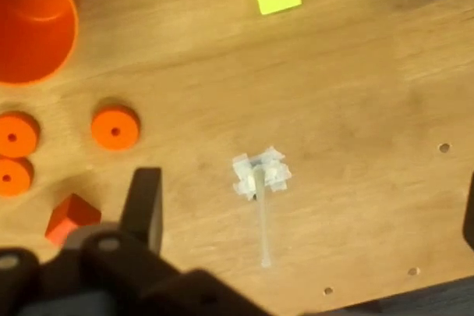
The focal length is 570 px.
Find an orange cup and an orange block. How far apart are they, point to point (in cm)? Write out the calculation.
Orange cup: at (8, 16), depth ≈ 39.1 cm
Orange block: at (74, 214), depth ≈ 45.4 cm
Gap across the image ≈ 14.8 cm
Depth gap = 45.4 - 39.1 = 6.3 cm
Total distance = √(gap across the image² + depth gap²) = √(14.8² + 6.3²) = 16.1 cm
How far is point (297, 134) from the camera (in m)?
0.459
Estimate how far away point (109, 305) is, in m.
0.113
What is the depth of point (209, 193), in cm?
48.1
